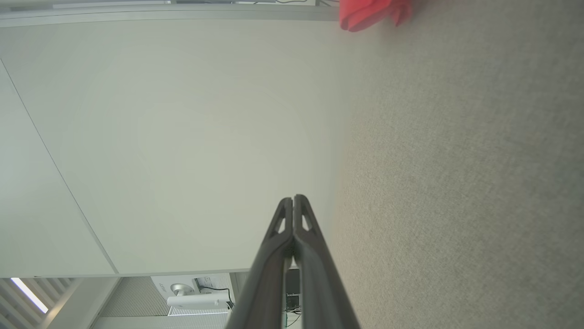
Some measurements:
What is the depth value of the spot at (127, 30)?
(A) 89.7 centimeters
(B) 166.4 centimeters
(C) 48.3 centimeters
(C)
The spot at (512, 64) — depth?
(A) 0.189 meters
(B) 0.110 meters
(B)
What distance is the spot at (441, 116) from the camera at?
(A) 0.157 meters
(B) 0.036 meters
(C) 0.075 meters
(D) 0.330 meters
(A)
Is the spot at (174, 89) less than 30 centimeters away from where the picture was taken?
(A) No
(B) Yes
(A)
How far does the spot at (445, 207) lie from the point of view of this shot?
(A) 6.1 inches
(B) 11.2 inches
(A)
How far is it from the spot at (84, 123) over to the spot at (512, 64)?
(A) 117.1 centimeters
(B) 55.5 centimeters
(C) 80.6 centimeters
(C)
